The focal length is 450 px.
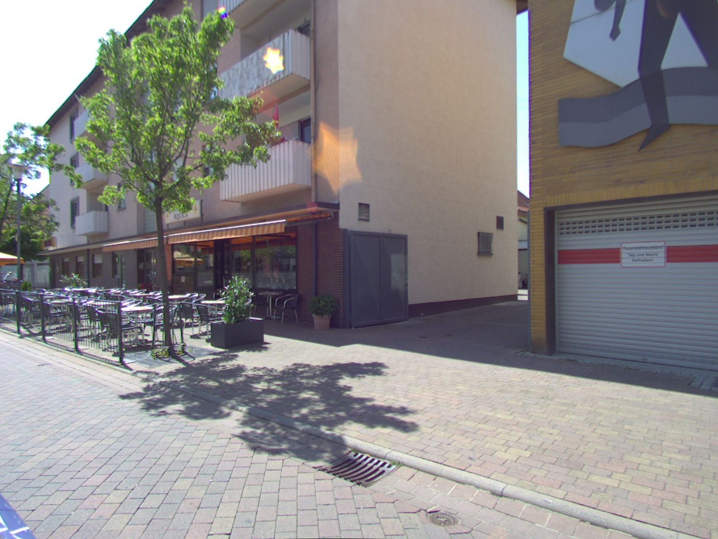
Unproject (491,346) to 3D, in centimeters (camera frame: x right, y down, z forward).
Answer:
(251, 143, 863)

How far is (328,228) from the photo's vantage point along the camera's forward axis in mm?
11665

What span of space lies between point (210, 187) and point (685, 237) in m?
7.93

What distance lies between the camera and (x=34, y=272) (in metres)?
42.2

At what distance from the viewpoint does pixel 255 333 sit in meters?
9.17

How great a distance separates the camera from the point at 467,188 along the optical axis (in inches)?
625

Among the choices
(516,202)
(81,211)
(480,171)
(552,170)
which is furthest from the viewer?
(81,211)

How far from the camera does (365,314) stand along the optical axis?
11783mm

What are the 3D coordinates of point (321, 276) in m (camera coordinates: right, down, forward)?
(-1.01, 0.17, 11.85)

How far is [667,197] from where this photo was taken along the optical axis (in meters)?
6.85

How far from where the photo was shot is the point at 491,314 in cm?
1419

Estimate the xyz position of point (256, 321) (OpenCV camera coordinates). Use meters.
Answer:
(-2.18, 1.07, 9.40)

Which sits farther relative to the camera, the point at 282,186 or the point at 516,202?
the point at 516,202

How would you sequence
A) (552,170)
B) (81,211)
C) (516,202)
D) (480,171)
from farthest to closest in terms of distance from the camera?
(81,211)
(516,202)
(480,171)
(552,170)

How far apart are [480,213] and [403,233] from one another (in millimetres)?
4640

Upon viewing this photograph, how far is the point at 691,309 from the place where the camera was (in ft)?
21.9

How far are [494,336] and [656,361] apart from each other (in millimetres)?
3397

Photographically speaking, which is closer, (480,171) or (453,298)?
(453,298)

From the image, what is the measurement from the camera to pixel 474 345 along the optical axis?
28.9ft

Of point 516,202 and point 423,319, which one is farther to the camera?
point 516,202

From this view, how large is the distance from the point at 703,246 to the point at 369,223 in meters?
7.32

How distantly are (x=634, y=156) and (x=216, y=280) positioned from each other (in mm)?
13082

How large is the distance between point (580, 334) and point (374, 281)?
18.0 ft
